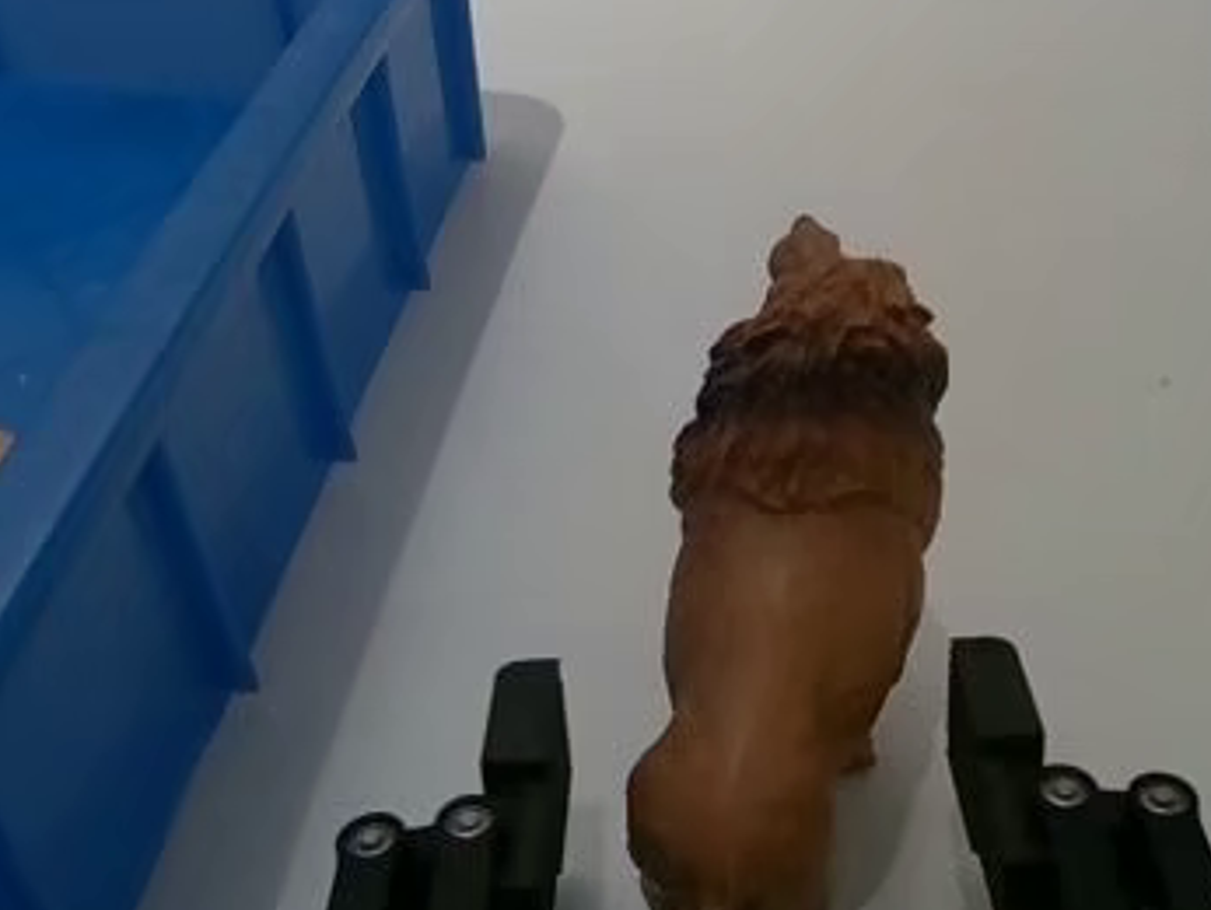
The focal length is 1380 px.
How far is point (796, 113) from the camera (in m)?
0.329
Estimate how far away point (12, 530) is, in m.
0.136
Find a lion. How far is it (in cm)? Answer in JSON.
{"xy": [817, 456], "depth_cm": 16.1}
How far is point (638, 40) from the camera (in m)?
0.352
